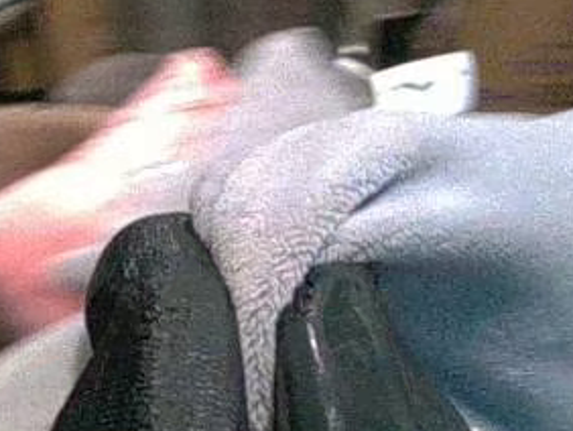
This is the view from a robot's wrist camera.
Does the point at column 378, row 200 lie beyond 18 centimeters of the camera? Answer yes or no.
no

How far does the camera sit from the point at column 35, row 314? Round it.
~56 centimeters

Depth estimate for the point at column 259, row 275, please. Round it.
~8 centimeters

